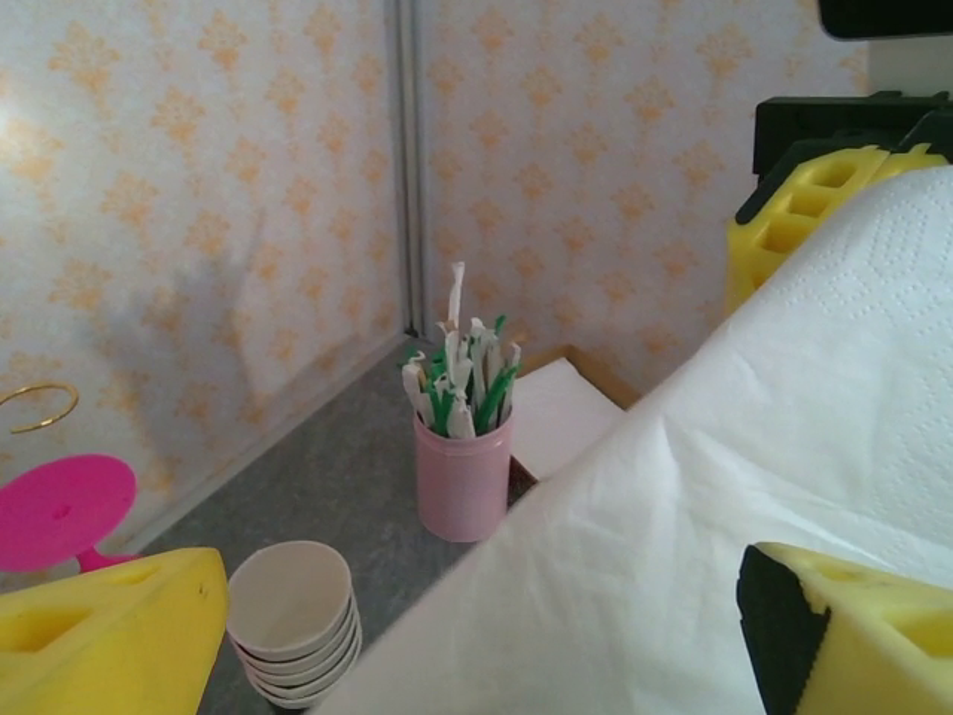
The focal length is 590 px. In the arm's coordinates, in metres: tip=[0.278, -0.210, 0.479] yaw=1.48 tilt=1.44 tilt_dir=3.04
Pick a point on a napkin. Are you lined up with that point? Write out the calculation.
Napkin: pixel (670, 508)
Going straight down, the gripper lands at: (469, 710)
Offset right in the picture: about 0.039 m
Offset up in the picture: about 0.023 m
Picture right, in the arm's axes = (cos(yaw), sin(yaw)) = (cos(1.48), sin(1.48)) = (0.091, 0.996)
Picture up, in the arm's axes = (-sin(yaw), cos(yaw)) = (-0.996, 0.091)
Move = offset right * picture right + offset up * picture up = 0.039 * (0.091, 0.996) + 0.023 * (-0.996, 0.091) = (-0.019, 0.041) m
Goal = tip + move = (0.278, -0.210) + (-0.019, 0.041) = (0.259, -0.169) m
Distance to move = sqrt((-0.019)^2 + 0.041^2) = 0.045 m
Lined up (within 0.02 m)? 0.045 >= 0.02, so no
